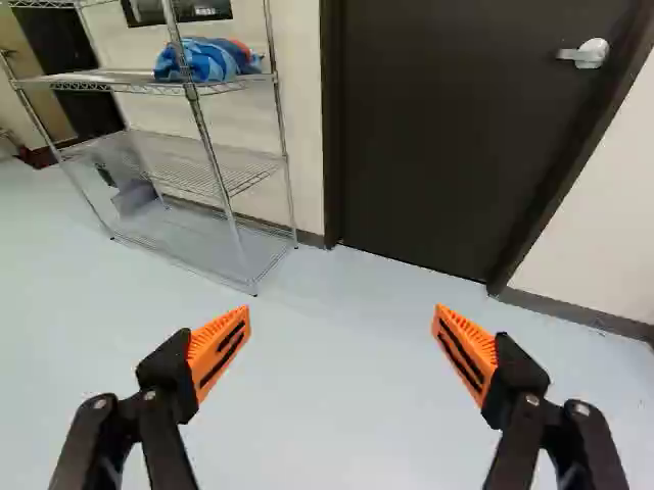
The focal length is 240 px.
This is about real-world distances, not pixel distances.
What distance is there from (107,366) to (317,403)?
0.824m

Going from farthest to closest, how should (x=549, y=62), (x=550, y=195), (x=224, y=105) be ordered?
(x=224, y=105), (x=550, y=195), (x=549, y=62)

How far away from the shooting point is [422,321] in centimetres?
109.6

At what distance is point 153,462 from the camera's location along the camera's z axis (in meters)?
0.078

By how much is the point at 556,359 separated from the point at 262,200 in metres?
1.575

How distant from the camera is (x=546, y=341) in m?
1.024

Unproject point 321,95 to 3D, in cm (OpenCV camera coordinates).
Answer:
(-5.8, -61.7, 93.9)

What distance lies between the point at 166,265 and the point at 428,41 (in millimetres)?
1551

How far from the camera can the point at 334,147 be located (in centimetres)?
106.6

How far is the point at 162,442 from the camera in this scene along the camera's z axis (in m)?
0.084

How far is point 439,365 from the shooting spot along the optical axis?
94.7 cm

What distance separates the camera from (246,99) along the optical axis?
1059 mm

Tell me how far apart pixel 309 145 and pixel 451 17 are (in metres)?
0.645

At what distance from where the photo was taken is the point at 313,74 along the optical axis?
912 mm

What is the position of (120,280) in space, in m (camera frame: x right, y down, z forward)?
(-1.128, 0.133, 1.256)

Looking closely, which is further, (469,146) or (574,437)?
(469,146)

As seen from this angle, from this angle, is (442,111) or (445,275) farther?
(445,275)

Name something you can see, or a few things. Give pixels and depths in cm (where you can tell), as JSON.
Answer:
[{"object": "door", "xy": [439, 133], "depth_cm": 91.0}, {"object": "shelf", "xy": [224, 166]}, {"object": "handle", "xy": [588, 53], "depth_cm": 63.0}]
